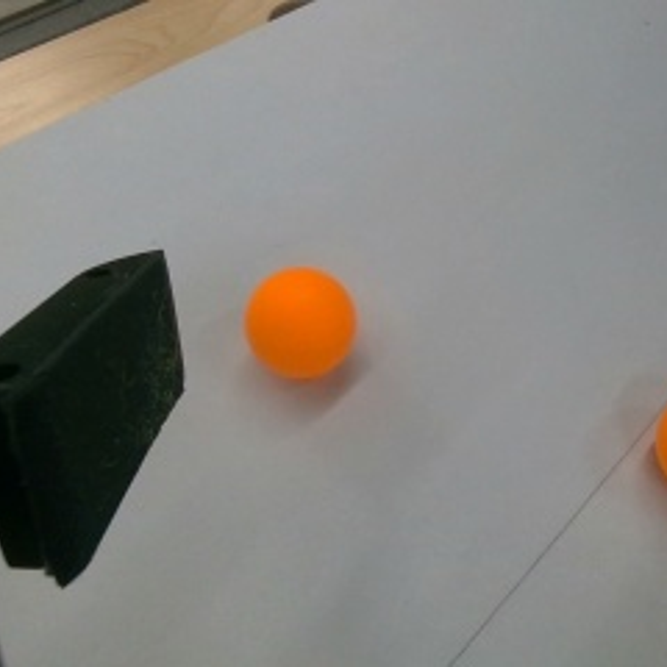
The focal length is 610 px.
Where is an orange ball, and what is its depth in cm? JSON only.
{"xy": [298, 315], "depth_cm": 20.3}
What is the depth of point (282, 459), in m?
0.210
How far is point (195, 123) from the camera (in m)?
0.302
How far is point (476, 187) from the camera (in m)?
0.288
